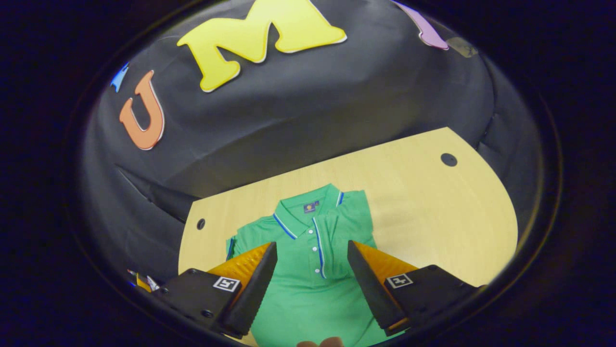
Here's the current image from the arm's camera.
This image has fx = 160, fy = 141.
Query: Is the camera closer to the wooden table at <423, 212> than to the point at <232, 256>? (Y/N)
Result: Y.
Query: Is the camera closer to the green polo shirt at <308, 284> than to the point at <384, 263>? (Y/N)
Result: N.
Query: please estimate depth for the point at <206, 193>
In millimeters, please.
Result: It's roughly 529 millimeters from the lens.
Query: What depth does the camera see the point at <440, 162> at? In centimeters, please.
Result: Estimated at 31.3 centimeters.
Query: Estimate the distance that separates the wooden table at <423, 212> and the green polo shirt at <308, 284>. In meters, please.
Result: It's about 0.292 meters.
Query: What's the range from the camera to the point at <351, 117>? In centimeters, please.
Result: Estimated at 34.7 centimeters.
